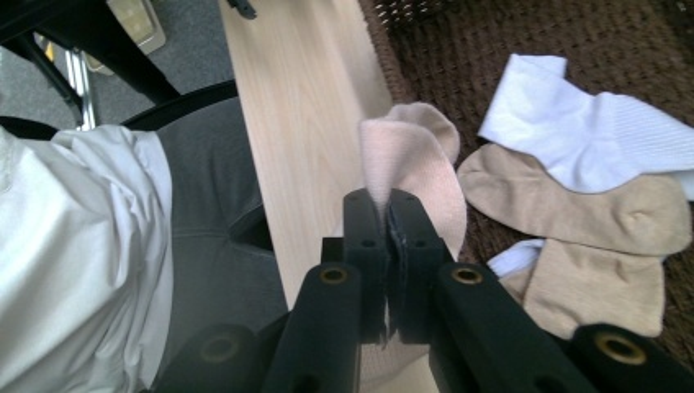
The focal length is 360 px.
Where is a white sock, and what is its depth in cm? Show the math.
Location: (601, 138)
Edges: (569, 189), (619, 95)
Apparent span = √((619 - 569)² + (189 - 95)²) = 106 px
Real span ≈ 8.7 cm
Distance = focal length · real span / apparent span = 360 · 8.7 / 106 = 29.5 cm
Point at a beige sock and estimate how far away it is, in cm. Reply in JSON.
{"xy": [629, 220], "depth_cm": 25.7}
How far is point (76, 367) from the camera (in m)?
0.388
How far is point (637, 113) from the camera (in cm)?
27.5
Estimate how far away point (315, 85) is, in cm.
37.9
